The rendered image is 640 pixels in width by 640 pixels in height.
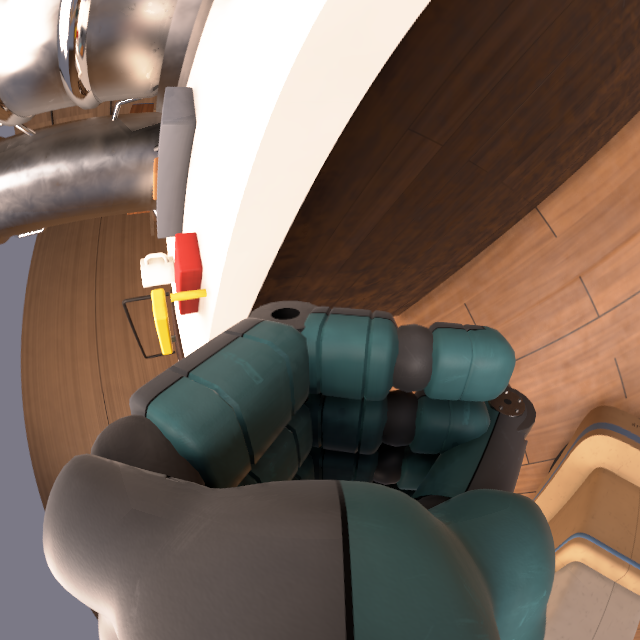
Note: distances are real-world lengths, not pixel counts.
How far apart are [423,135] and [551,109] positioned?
282 millimetres

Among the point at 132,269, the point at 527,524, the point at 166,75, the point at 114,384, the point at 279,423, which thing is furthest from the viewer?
the point at 132,269

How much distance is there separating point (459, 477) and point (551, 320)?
85.7 cm

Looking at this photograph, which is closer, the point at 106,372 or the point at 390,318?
the point at 390,318

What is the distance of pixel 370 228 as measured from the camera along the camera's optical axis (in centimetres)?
46.2

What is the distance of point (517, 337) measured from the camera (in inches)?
29.08

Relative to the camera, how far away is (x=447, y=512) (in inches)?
1.63

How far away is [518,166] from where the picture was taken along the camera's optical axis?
0.397 meters

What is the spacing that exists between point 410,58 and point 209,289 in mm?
309

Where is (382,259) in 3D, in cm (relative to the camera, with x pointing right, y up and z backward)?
(13.8, 13.4, -59.7)

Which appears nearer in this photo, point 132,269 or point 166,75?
point 166,75

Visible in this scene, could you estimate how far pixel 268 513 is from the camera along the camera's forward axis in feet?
0.085

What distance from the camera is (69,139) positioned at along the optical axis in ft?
1.603

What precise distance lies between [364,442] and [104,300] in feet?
12.361

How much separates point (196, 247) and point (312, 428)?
25.2cm

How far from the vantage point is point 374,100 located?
22.3cm

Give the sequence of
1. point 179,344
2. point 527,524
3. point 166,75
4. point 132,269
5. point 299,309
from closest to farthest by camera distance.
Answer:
point 527,524 → point 299,309 → point 166,75 → point 179,344 → point 132,269

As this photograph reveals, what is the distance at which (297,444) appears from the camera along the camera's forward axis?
8.7 centimetres

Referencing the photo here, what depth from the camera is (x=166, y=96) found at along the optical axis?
10.34 inches

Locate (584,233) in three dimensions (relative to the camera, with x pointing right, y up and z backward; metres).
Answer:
(0.730, 0.239, -0.494)

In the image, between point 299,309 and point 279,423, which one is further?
point 299,309

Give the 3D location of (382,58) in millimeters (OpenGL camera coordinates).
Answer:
(28, 116, -83)

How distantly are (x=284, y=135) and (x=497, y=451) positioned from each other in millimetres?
160
